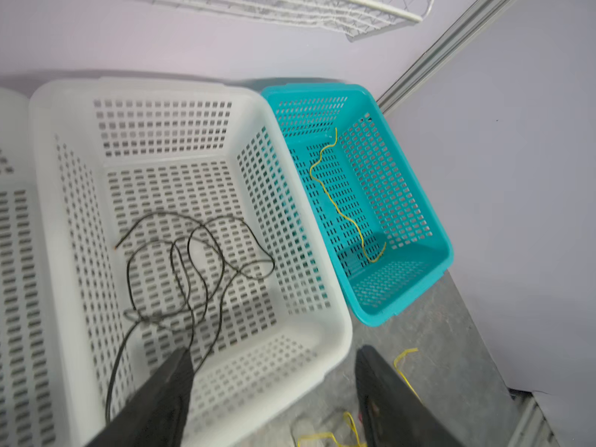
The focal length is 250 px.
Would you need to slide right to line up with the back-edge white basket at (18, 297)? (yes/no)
no

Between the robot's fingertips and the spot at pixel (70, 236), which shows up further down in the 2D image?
the robot's fingertips

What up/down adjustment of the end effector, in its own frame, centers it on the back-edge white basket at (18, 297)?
down by 3.8 inches

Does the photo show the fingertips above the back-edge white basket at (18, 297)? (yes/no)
no

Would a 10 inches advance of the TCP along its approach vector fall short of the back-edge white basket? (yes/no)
no

